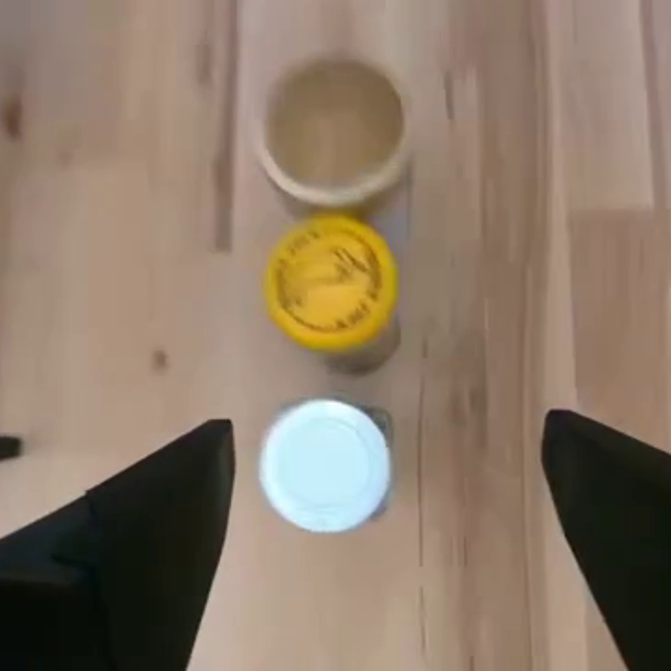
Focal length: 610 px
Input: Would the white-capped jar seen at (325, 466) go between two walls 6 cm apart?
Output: yep
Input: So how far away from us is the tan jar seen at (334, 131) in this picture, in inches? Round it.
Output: 9 in
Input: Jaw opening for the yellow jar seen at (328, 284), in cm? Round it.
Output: 5 cm
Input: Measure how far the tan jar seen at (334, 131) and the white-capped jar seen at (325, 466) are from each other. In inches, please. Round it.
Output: 5 in
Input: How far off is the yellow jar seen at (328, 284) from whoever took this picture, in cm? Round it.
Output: 21 cm
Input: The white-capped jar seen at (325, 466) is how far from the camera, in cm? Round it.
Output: 21 cm
